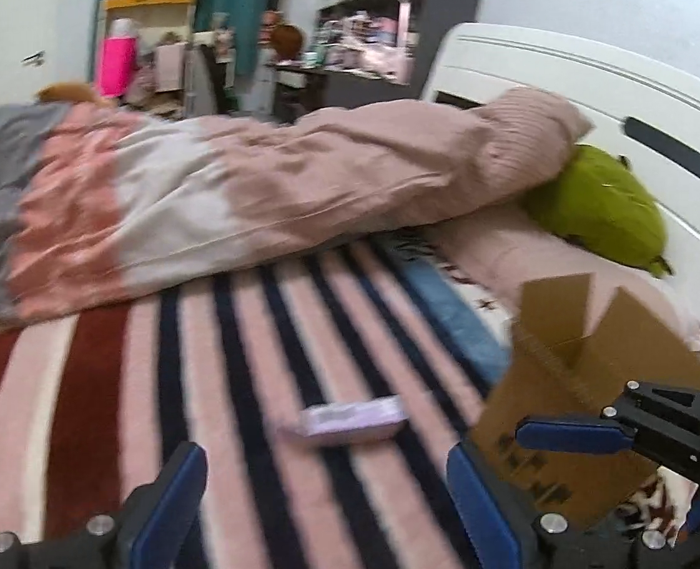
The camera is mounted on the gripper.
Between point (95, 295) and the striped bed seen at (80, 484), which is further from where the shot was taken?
Point (95, 295) is deeper.
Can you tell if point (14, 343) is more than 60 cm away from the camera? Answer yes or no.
No
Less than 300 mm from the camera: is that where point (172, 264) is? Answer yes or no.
No
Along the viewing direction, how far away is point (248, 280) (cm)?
About 52.3 cm.
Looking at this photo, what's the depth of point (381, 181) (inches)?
21.8 in.
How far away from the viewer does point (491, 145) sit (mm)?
Estimated at 626 mm.
